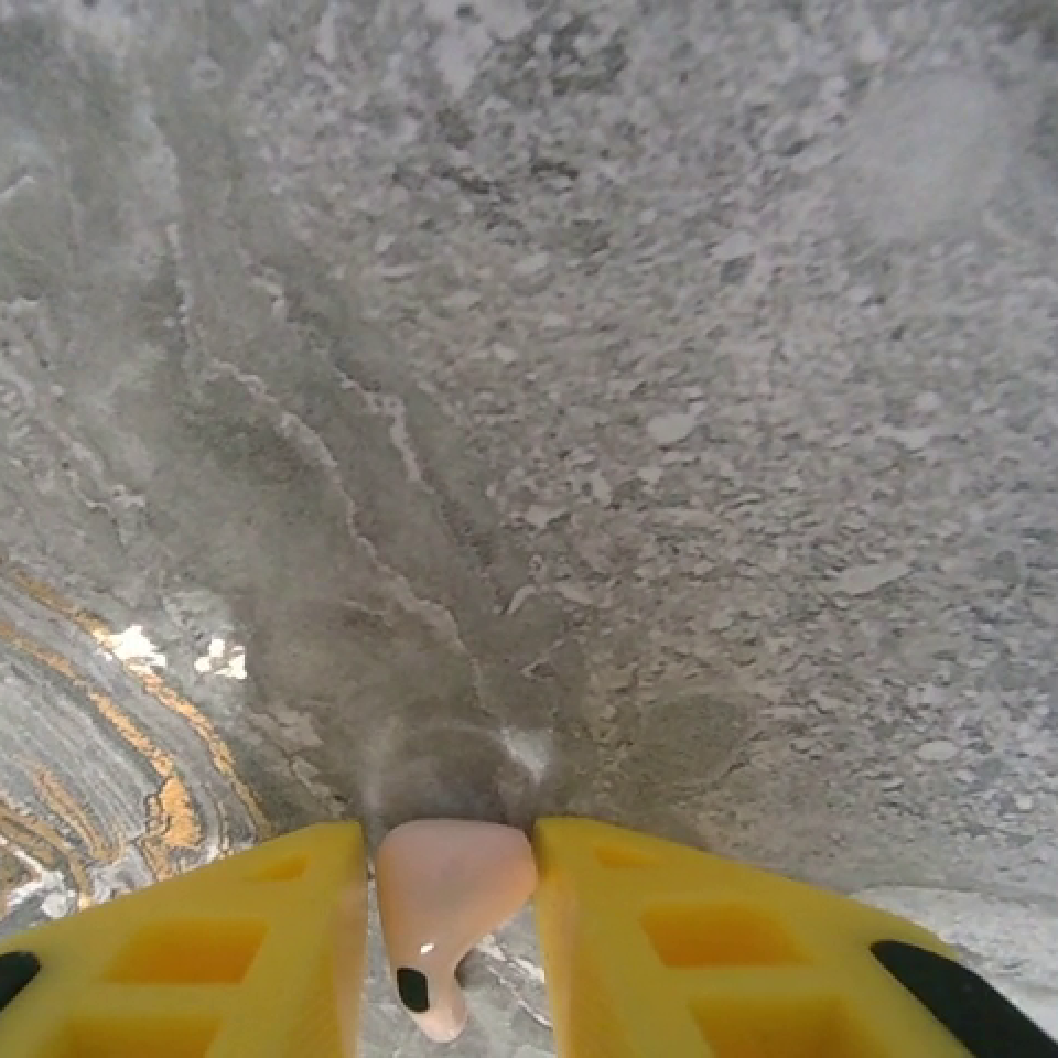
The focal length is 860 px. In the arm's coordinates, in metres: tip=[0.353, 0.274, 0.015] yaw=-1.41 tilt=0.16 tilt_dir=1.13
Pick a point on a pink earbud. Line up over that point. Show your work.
Pink earbud: at (444, 882)
Spot straight below the gripper: (451, 855)
Offset right in the image ≈ 0.001 m
Offset up in the image ≈ 0.004 m
Image right, in the arm's axes = (cos(yaw), sin(yaw)) = (cos(-1.41), sin(-1.41)) = (0.160, -0.987)
Image up, in the arm's axes = (-sin(yaw), cos(yaw)) = (0.987, 0.160)
Move = offset right · image right + offset up · image up = 0.001 · (0.160, -0.987) + 0.004 · (0.987, 0.160) = (0.004, 0.000) m
New position = tip + move = (0.353, 0.274) + (0.004, 0.000) = (0.357, 0.274) m
Distance to move = √(0.004² + 0.000²) = 0.004 m
Lined up before moving (within 0.02 m)? 0.004 < 0.02, so yes
